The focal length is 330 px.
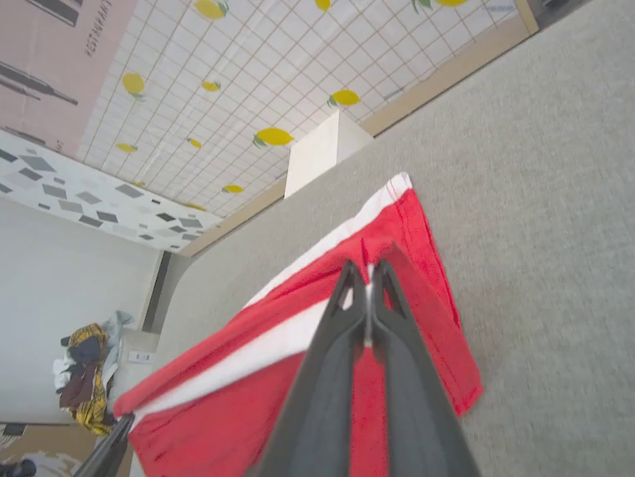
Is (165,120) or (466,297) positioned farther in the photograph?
(165,120)

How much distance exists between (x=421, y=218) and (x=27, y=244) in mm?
2121

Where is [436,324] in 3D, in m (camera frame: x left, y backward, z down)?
(-0.052, -0.139, 0.038)

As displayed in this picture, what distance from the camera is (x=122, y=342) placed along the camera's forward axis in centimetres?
153.5

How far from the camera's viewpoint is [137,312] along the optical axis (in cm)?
200.3

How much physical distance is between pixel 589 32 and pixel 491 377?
9.26 inches

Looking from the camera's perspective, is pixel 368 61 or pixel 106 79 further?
pixel 106 79

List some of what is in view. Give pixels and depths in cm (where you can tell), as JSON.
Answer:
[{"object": "shorts", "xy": [230, 397]}, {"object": "lemon-patterned screen", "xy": [262, 80], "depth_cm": 82.6}]

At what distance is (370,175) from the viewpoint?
0.32 m

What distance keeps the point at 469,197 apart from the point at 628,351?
0.12m

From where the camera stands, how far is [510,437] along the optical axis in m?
0.15

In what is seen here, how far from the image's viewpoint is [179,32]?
2.420 ft

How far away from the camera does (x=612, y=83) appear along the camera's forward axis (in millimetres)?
169

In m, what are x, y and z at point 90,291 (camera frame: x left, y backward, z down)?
(1.221, -1.893, 0.288)

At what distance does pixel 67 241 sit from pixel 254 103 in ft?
5.10

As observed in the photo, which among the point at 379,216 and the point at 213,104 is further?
the point at 213,104

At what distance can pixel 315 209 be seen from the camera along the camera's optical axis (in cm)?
37.5

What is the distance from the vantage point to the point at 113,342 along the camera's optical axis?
4.977ft
